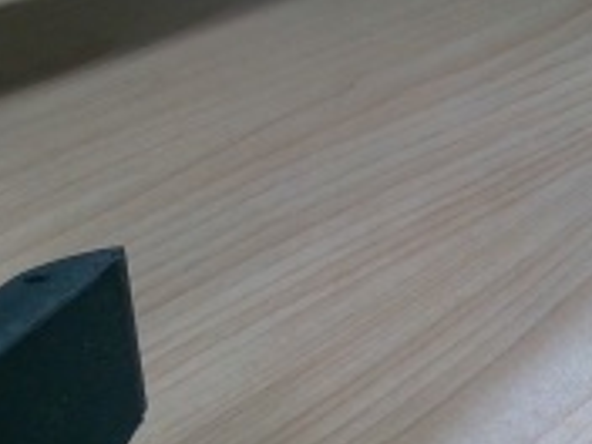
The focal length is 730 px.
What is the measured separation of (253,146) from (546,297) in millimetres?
103

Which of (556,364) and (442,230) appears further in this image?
(442,230)

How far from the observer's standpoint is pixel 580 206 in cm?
18.8

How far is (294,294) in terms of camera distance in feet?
0.582

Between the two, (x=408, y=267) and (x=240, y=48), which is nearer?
(x=408, y=267)

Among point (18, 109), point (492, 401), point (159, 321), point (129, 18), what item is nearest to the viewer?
point (492, 401)

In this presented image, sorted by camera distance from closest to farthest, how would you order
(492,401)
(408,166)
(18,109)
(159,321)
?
(492,401)
(159,321)
(408,166)
(18,109)

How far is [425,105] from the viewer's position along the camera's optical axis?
0.769ft

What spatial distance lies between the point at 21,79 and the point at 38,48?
23 millimetres

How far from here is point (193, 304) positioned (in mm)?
179

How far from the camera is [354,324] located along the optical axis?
0.167 m

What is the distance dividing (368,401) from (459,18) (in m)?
0.183

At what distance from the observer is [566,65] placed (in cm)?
24.5

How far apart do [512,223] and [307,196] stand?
5.7 centimetres

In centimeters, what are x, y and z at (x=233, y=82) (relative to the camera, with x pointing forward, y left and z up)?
(25.9, 2.0, 4.8)

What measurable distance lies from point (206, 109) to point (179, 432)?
0.123 meters

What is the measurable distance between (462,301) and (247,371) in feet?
0.169

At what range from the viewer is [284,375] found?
0.159 metres

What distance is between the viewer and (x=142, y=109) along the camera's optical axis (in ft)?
0.821

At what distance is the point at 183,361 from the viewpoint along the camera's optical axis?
0.166 m

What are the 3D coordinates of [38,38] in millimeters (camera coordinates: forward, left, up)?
(298, 96, 70)

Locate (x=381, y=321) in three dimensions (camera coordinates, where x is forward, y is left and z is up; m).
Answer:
(0.167, -0.020, -0.023)

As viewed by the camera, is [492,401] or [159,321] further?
[159,321]
